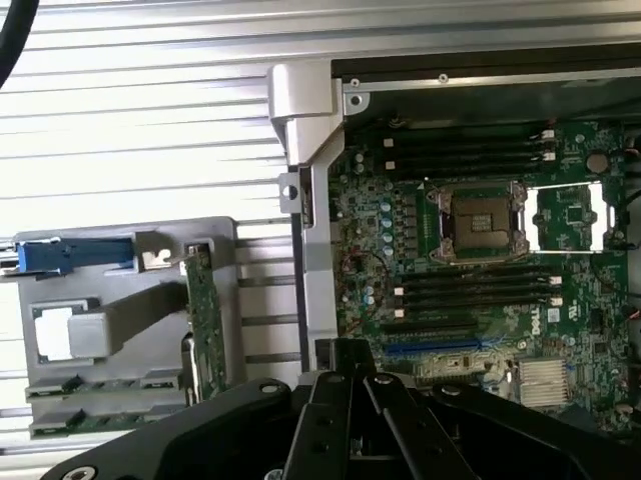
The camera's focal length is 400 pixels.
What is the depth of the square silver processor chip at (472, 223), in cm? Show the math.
True span ≈ 7.6 cm
Edge pixels: (440, 225), (522, 221)
Span in pixels = √((522 - 440)² + (225 - 221)²) = 82 px
Depth = focal length × true span / span in pixels = 400 × 7.6 / 82 = 37.1 cm
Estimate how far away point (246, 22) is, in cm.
38.1
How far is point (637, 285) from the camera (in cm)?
38.0
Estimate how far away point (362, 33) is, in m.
0.381
